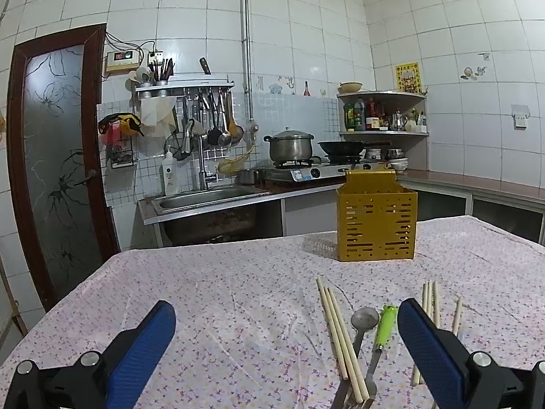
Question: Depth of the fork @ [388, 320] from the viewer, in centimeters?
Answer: Roughly 31 cm from the viewpoint.

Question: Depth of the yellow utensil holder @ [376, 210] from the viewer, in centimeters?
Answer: Roughly 48 cm from the viewpoint.

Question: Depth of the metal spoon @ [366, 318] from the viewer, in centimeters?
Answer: Roughly 33 cm from the viewpoint.

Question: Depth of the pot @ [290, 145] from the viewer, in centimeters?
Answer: Roughly 144 cm from the viewpoint.

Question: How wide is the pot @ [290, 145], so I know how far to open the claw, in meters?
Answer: It's about 0.24 m across.

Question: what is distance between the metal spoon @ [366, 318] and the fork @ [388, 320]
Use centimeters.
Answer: About 3 cm apart.

